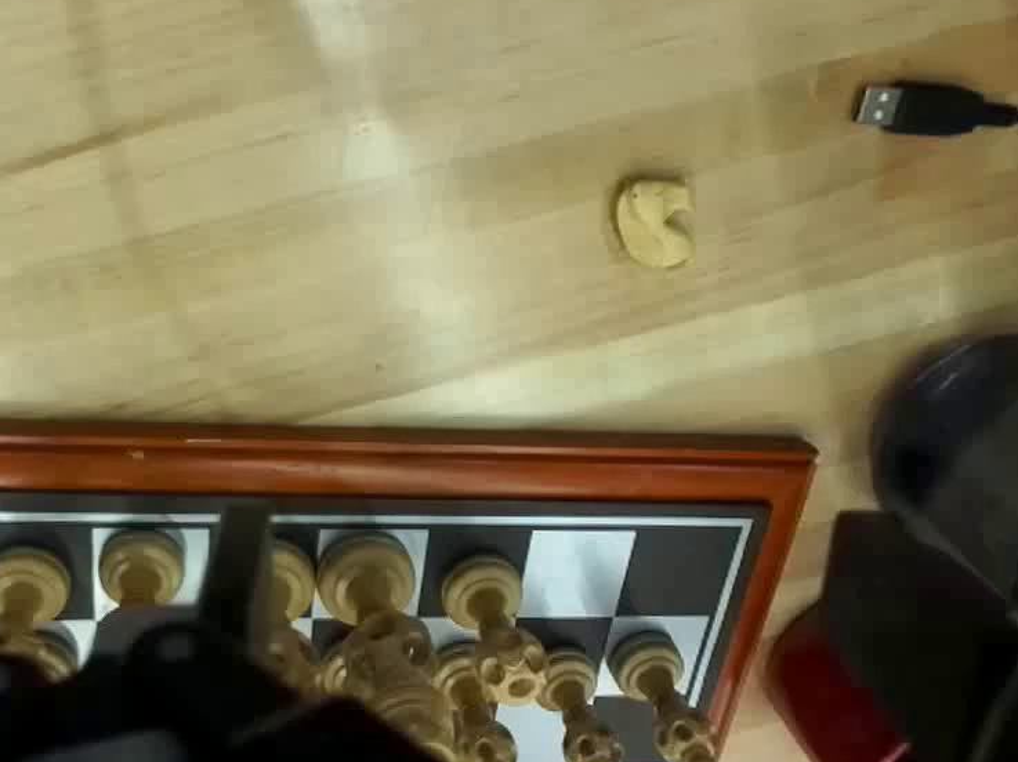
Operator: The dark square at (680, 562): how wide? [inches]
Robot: 1.7 inches
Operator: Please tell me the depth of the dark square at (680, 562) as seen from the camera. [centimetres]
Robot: 39.2 centimetres
